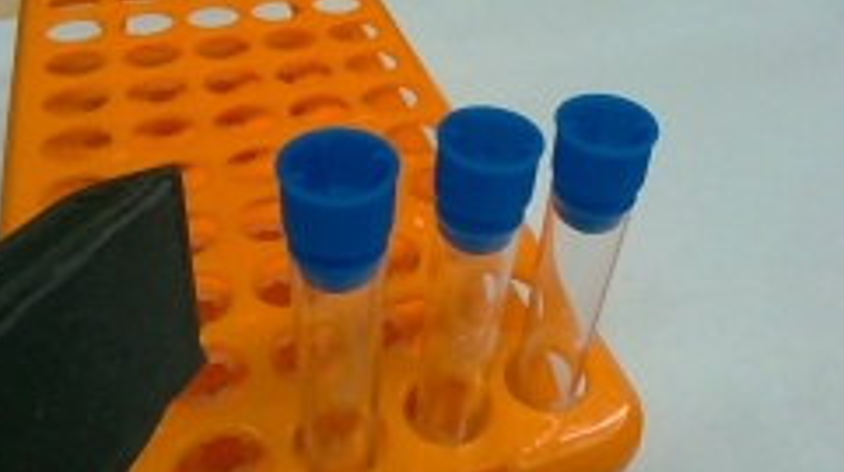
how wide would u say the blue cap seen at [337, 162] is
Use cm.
I'd estimate 1.4 cm.
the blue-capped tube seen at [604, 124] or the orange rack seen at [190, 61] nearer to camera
The blue-capped tube, by the look of it.
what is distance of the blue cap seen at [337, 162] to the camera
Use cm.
Maybe 10.4 cm.
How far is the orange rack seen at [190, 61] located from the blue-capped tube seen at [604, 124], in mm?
That's roughly 174 mm.
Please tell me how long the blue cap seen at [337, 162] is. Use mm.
close to 23 mm
